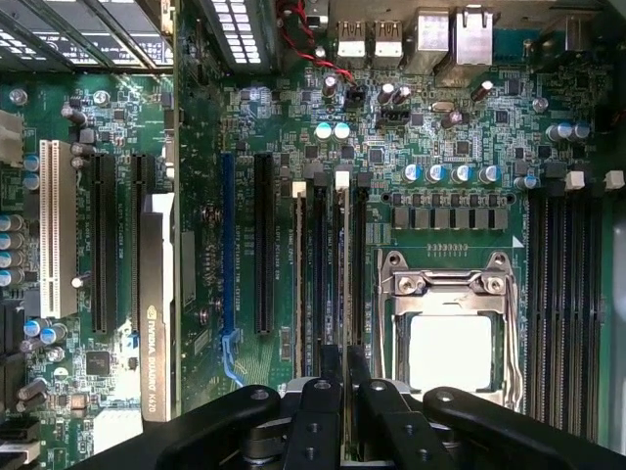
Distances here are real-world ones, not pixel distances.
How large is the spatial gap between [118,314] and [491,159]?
21.1cm

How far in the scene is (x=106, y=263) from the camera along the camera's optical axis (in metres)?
0.19

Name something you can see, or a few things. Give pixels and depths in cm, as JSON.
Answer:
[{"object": "CPU socket", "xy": [449, 334], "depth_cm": 19.6}, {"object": "graphics card", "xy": [156, 303], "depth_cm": 13.0}]

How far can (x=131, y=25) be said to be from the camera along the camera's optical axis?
156mm

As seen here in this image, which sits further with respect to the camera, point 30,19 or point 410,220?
point 410,220

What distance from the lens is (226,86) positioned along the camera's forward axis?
0.20 metres

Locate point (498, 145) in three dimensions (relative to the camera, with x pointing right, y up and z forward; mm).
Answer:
(98, 50, 202)

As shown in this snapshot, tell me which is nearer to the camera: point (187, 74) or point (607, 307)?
point (187, 74)

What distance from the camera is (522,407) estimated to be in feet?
0.67

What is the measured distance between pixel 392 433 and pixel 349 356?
0.06 metres

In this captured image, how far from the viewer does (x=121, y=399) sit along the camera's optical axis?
0.653 ft

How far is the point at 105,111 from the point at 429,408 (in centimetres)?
20.1

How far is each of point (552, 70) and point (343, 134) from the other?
11.7cm

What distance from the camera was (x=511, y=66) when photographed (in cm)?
20.1

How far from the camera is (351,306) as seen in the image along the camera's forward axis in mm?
199

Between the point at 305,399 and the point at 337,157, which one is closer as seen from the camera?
the point at 305,399

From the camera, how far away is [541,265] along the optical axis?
200 millimetres

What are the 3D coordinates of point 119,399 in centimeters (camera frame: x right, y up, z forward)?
(-10.1, -8.3, 19.9)
